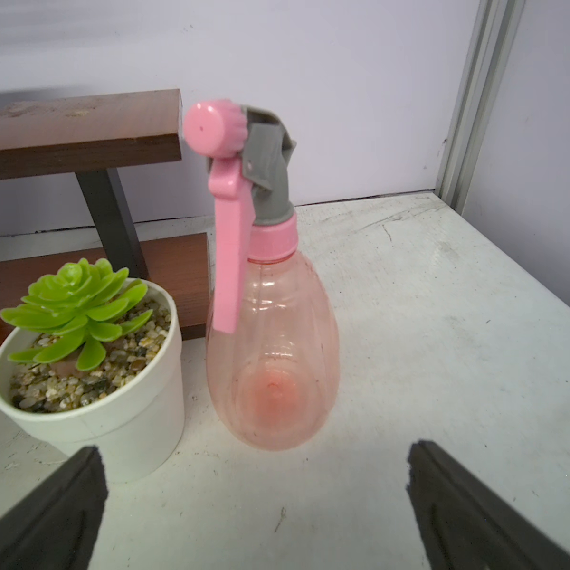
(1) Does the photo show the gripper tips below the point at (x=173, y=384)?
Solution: Yes.
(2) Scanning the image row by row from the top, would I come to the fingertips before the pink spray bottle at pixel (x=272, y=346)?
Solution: No.
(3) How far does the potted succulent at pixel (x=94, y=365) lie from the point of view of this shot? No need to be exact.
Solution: 14 cm.
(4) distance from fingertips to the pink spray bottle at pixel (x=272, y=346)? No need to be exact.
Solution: 7 cm.
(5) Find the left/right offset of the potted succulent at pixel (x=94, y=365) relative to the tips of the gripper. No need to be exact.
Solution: Maybe 7 cm left.
